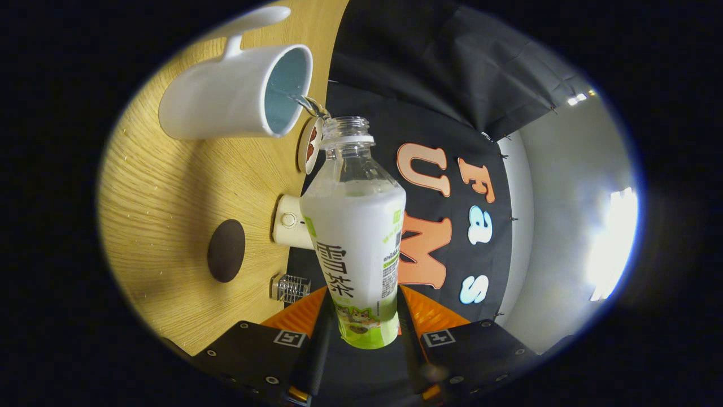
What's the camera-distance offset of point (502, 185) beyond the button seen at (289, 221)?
about 67.5 centimeters
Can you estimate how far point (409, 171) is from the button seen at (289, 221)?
about 60.9 centimeters
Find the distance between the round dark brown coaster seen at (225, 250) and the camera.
about 19.7 centimeters
